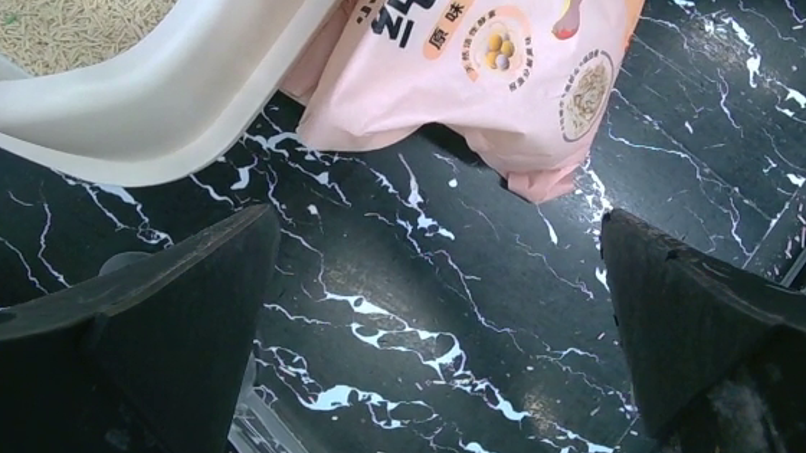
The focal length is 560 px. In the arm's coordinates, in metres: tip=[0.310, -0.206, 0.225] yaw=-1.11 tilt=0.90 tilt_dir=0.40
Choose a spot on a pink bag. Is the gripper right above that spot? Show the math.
Pink bag: pixel (487, 22)
Going straight down, the gripper lands at: (409, 190)
Offset right in the picture ~ 0.026 m
Offset up in the picture ~ 0.075 m
Picture right, in the arm's axes = (cos(yaw), sin(yaw)) = (cos(-1.11), sin(-1.11)) = (0.445, -0.896)
Picture up, in the arm's axes = (-sin(yaw), cos(yaw)) = (0.896, 0.445)
Move = offset right * picture right + offset up * picture up = 0.026 * (0.445, -0.896) + 0.075 * (0.896, 0.445) = (0.079, 0.010) m
New position = tip + move = (0.310, -0.206) + (0.079, 0.010) = (0.389, -0.196) m
Distance to move = sqrt(0.079**2 + 0.010**2) = 0.080 m
Lined up (within 0.02 m)? 0.080 >= 0.02, so no
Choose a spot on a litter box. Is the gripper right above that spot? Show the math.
Litter box: pixel (147, 115)
Going straight down, the gripper lands at: (409, 190)
Offset right in the picture ~ -0.111 m
Offset up in the picture ~ 0.034 m
Picture right, in the arm's axes = (cos(yaw), sin(yaw)) = (cos(-1.11), sin(-1.11)) = (0.445, -0.896)
Picture up, in the arm's axes = (-sin(yaw), cos(yaw)) = (0.896, 0.445)
Move = offset right * picture right + offset up * picture up = -0.111 * (0.445, -0.896) + 0.034 * (0.896, 0.445) = (-0.019, 0.115) m
New position = tip + move = (0.310, -0.206) + (-0.019, 0.115) = (0.291, -0.091) m
Distance to move = sqrt((-0.019)**2 + 0.115**2) = 0.117 m
Lined up (within 0.02 m)? 0.117 >= 0.02, so no
